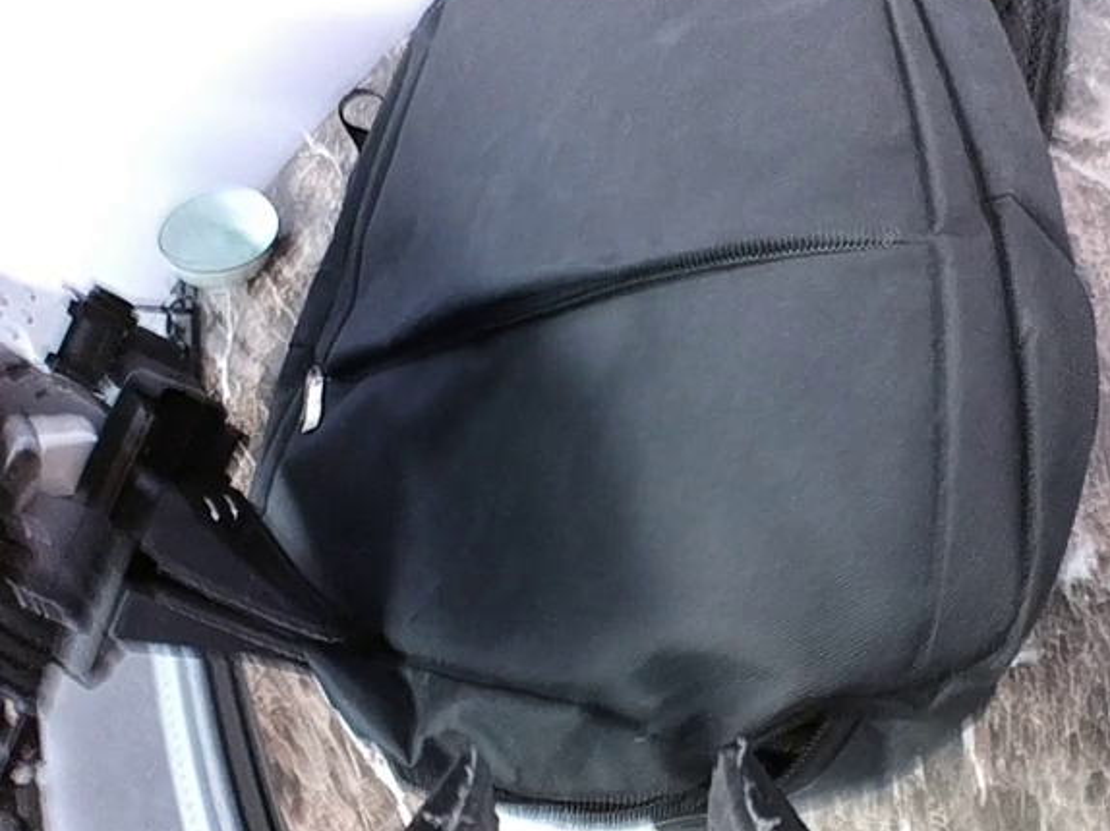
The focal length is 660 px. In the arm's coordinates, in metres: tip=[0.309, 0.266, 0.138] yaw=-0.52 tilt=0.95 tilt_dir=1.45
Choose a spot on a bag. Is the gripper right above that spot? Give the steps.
Bag: at (685, 410)
Going straight down, the gripper lands at: (700, 767)
Gap right in the image ≈ 0.000 m
Gap up in the image ≈ 0.082 m
Image right, in the arm's axes = (cos(yaw), sin(yaw)) = (cos(-0.52), sin(-0.52)) = (0.868, -0.497)
Image up, in the arm's axes = (-sin(yaw), cos(yaw)) = (0.497, 0.868)
Move = gap right * image right + gap up * image up = 0.000 * (0.868, -0.497) + 0.082 * (0.497, 0.868) = (0.041, 0.071) m
New position = tip + move = (0.309, 0.266) + (0.041, 0.071) = (0.350, 0.337) m
Length of the move = sqrt(0.041^2 + 0.071^2) = 0.082 m
Lined up (within 0.02 m)? 0.082 >= 0.02, so no
